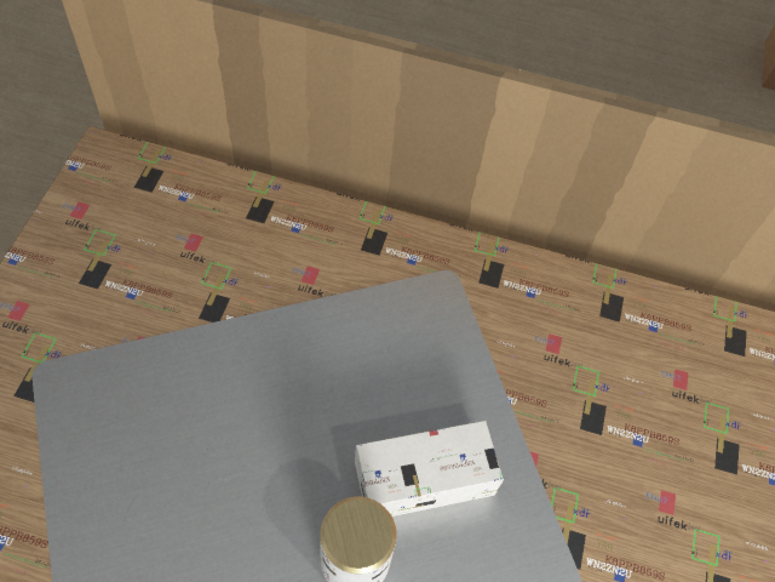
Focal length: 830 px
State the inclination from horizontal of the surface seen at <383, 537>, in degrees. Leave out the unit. 0
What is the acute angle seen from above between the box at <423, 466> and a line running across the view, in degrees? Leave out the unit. 13
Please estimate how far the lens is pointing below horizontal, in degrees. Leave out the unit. 59
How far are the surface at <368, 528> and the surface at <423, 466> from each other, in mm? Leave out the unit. 115
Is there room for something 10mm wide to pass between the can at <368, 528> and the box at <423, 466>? nope
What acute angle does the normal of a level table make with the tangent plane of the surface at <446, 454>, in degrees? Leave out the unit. 90
